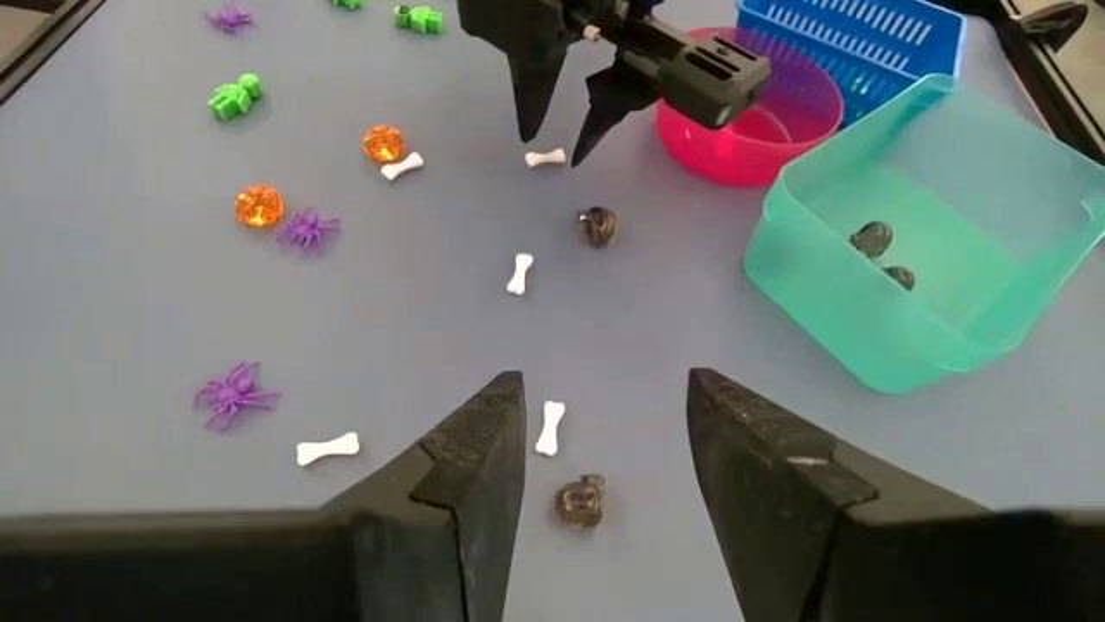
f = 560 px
Does the width of the skull exceed 8.8 mm?
=> yes
What is the Euclidean distance between the teal bin at (967, 296) and the blue basket at (857, 35)? Report lengths in millimeters. Number only.
=> 239
What depth would a depth sensor at the camera report for the teal bin? Report lengths in millimeters. Number only.
=> 335
Which one is deeper in the image, the blue basket or the skull?
=> blue basket
